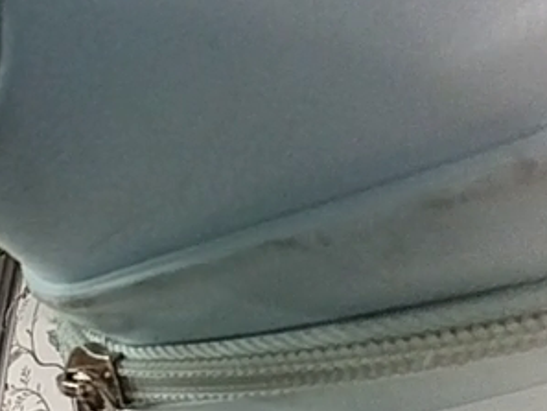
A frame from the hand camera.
how far apart pixel [245, 406] and pixel [69, 170]
Give it in centimeters. A rough figure will do. Format: JSON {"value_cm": 4}
Estimate the distance that separates pixel [256, 273] and pixel [523, 240]. Give it in centimeters. A rough figure will do. Format: JSON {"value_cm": 3}
How much distance separates the camera from pixel [245, 406]? Give it in centimeters. A rough figure will do. Format: JSON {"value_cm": 8}
What's the distance from my viewpoint to pixel [69, 170]? Give it in centimeters. A rough figure will do. Format: JSON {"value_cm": 7}
Camera distance of pixel [87, 305]? Give it in centimeters. A rough figure will do. Format: JSON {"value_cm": 8}
Determine whether pixel [457, 371] is positioned at a distance of less than 20 cm from the camera. Format: JSON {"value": true}
